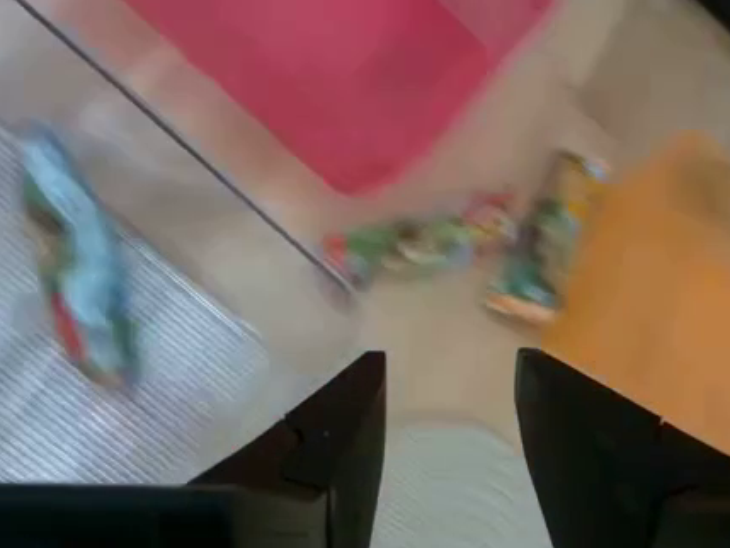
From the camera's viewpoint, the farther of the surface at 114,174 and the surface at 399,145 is the surface at 399,145.
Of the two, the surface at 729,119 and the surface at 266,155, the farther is the surface at 729,119.
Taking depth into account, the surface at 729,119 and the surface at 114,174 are 49.8 centimeters apart.
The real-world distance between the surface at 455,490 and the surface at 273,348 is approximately 13.5 centimeters.
